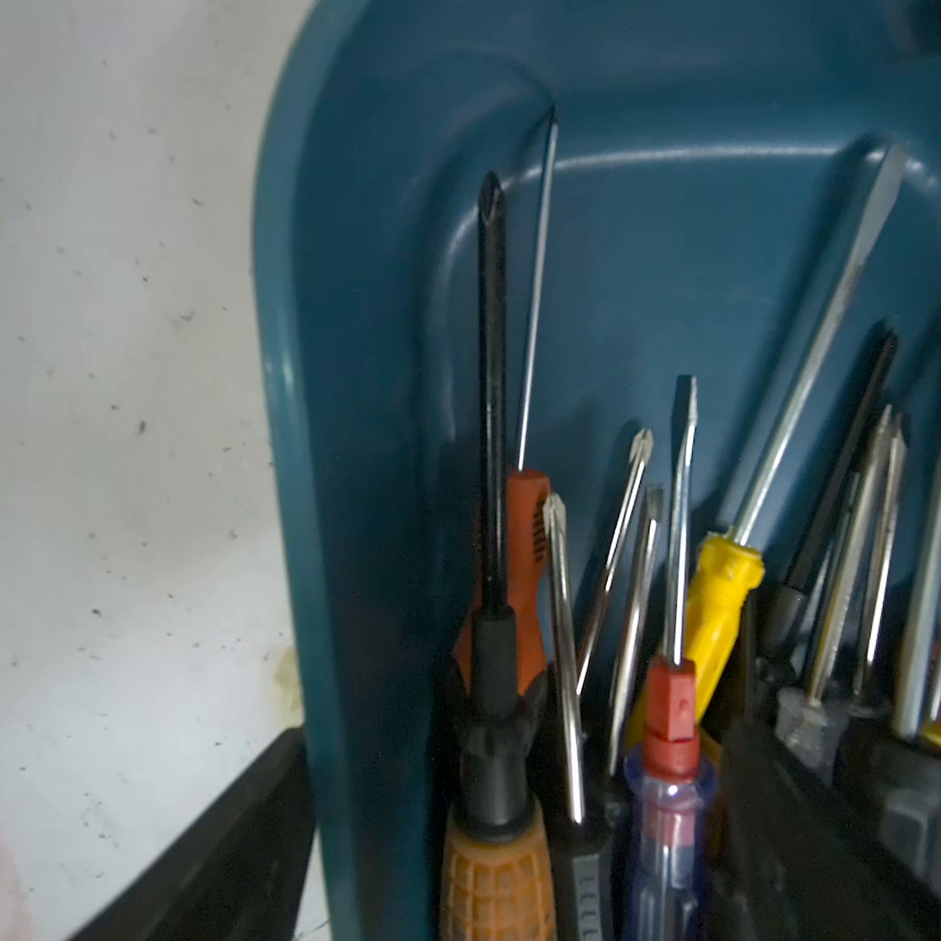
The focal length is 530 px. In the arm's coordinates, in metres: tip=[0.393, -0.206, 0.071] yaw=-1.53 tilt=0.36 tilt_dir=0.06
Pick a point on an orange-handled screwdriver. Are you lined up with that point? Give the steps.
Orange-handled screwdriver: pixel (495, 880)
Where the gripper would land: (528, 628)
Gap right in the image ≈ -0.005 m
Gap up in the image ≈ -0.015 m
Image right, in the arm's axes = (cos(yaw), sin(yaw)) = (cos(-1.53), sin(-1.53)) = (0.041, -0.999)
Image up, in the arm's axes = (-sin(yaw), cos(yaw)) = (0.999, 0.041)
Move = gap right · image right + gap up · image up = -0.005 · (0.041, -0.999) + (-0.015) · (0.999, 0.041) = (-0.015, 0.004) m
New position = tip + move = (0.393, -0.206) + (-0.015, 0.004) = (0.378, -0.202) m
Length of the move = √((-0.015)² + 0.004²) = 0.016 m
Lined up (within 0.02 m)? 0.016 < 0.02, so yes
